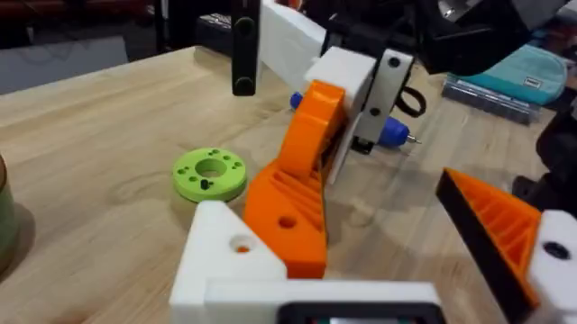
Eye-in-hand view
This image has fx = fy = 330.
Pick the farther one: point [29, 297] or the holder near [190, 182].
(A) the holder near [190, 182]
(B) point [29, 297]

(A)

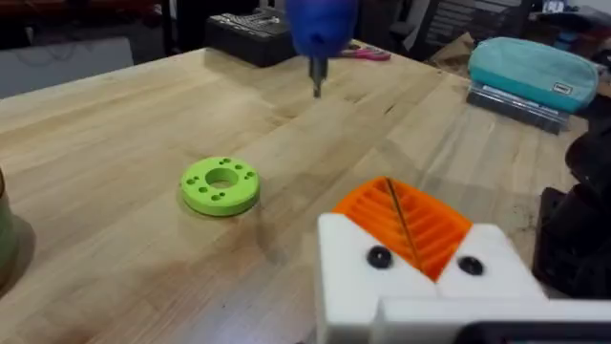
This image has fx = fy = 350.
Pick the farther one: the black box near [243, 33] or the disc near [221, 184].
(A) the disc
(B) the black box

(B)

